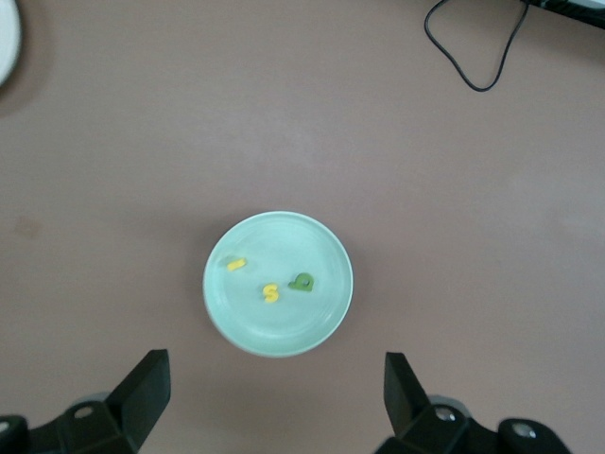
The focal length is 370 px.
<question>Tell me how much farther the gripper must advance to line up with the green plate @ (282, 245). (in mm) Answer in JSON.</question>
<answer>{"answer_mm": 341}</answer>
<question>Tell me if the tool tip is pointed at the green plate with no more than 30 mm of miss. Answer in JSON.</question>
<answer>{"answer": true}</answer>
